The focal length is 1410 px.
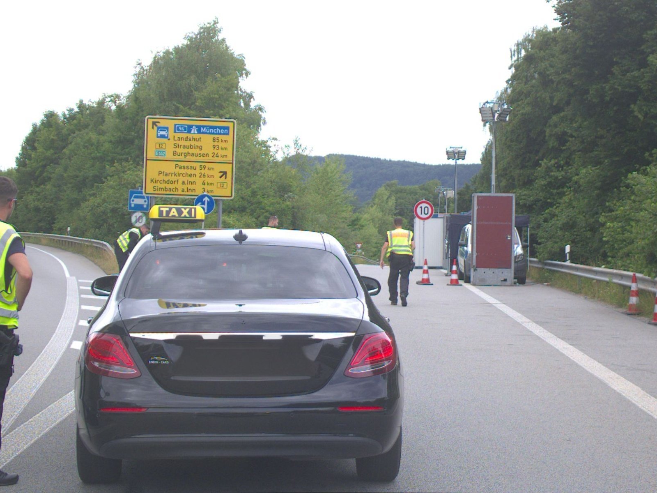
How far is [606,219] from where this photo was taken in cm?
4402

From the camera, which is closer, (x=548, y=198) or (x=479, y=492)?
(x=479, y=492)

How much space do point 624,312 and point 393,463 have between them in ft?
64.9

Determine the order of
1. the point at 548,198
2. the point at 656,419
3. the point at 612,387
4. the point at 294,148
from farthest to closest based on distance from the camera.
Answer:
the point at 294,148 > the point at 548,198 > the point at 612,387 > the point at 656,419

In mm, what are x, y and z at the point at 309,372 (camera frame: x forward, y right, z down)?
(7064, -95, 625)

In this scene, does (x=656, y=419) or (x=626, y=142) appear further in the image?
(x=626, y=142)

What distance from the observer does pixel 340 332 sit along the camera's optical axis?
7134mm

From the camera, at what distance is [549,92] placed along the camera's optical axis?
59.5m

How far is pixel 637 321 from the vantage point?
2382cm

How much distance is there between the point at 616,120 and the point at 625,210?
3006mm

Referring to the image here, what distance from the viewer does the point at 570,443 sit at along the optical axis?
10.0 meters

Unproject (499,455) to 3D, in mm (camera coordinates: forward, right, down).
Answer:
(9471, 1156, 1401)

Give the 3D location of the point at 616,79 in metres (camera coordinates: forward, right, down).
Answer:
(42.42, 8.71, -5.01)

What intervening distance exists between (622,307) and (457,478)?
2062 cm

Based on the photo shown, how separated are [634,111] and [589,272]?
7963 millimetres

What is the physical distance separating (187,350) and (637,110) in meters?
36.0

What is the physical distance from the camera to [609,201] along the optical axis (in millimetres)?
43464

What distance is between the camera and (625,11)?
138ft

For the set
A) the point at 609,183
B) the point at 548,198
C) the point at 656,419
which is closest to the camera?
the point at 656,419

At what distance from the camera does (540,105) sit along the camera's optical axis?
59.9 m

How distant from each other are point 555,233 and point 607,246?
4.10m

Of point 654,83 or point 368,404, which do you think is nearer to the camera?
point 368,404

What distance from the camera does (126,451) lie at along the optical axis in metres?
7.09
